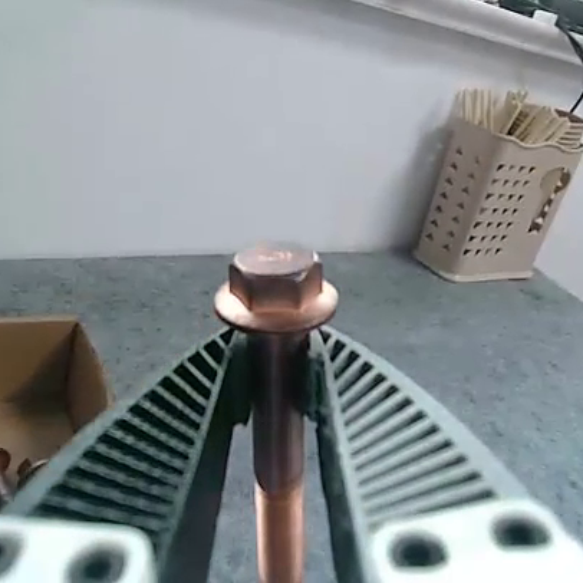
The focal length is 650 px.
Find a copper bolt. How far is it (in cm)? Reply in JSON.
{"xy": [277, 296], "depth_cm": 11.2}
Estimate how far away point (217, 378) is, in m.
0.11
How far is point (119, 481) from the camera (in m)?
0.09
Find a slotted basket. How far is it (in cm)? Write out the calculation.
Position in the image: (500, 188)
Edges: (475, 281), (517, 141)
Size in pixels = √((517 − 475)² + (281 − 141)²) = 146 px
Actual size ≈ 15.7 cm
Depth = focal length × actual size ÷ size in pixels = 650 × 15.7 ÷ 146 = 69.9 cm
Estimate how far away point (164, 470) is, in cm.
9.2
